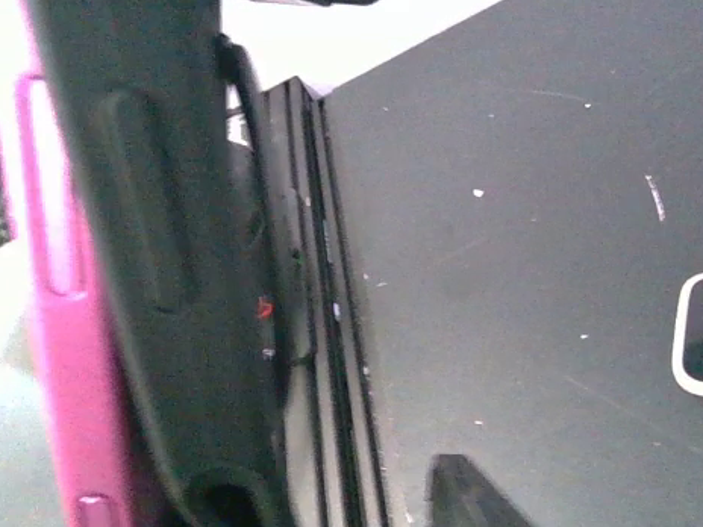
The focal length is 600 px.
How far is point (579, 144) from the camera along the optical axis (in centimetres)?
47.1

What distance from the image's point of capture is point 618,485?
0.321m

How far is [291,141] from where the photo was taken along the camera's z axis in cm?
65.8

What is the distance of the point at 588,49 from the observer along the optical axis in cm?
52.9

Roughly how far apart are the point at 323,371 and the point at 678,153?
301 mm

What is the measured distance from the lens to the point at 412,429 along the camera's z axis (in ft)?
1.300

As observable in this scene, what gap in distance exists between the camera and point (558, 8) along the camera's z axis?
0.580 meters

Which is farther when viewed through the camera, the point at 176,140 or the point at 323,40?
the point at 323,40

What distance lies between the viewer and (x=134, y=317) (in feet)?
0.179

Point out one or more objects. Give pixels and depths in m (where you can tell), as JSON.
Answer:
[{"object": "raised side button", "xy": [147, 203], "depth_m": 0.051}, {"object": "pink strip", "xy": [56, 370]}]

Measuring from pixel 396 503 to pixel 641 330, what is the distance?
335 millimetres

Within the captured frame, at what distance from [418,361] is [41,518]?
36.6cm

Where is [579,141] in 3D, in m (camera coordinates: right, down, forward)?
(0.178, -0.095, 0.472)

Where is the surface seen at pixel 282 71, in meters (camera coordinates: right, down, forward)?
(-0.086, -0.238, 0.741)

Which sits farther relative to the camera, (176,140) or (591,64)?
(591,64)

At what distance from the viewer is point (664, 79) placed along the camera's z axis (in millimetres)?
469

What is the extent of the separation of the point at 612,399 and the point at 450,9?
52.1 cm

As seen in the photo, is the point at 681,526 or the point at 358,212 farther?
the point at 358,212
